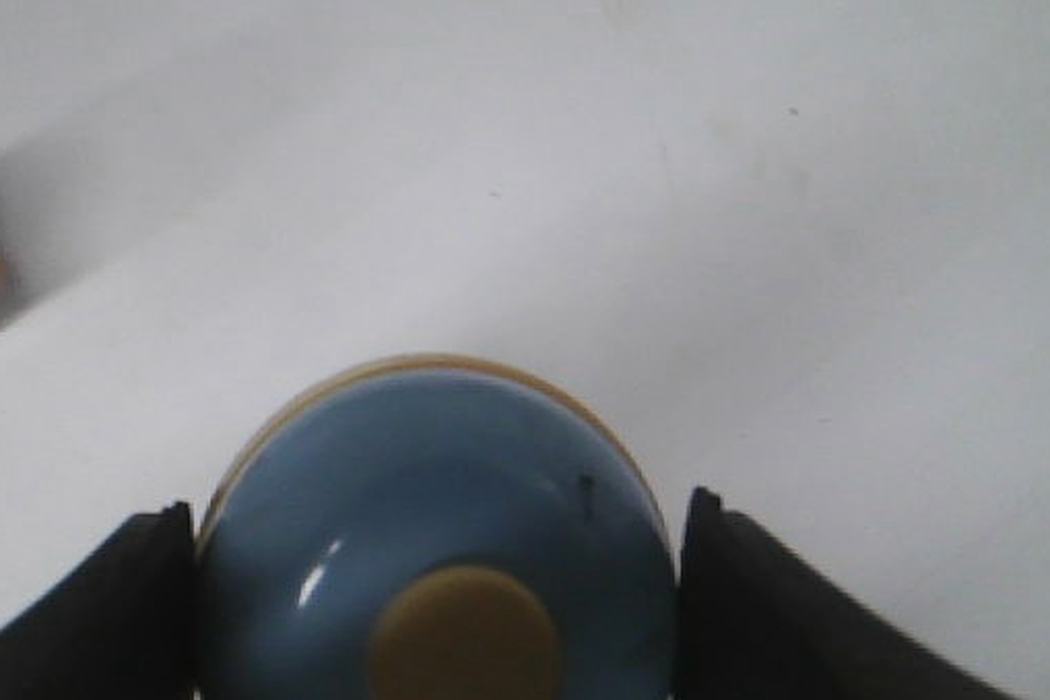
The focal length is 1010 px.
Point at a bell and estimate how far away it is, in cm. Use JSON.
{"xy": [440, 630], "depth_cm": 9.9}
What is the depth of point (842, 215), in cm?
25.8
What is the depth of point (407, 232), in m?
0.250
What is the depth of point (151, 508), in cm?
23.2
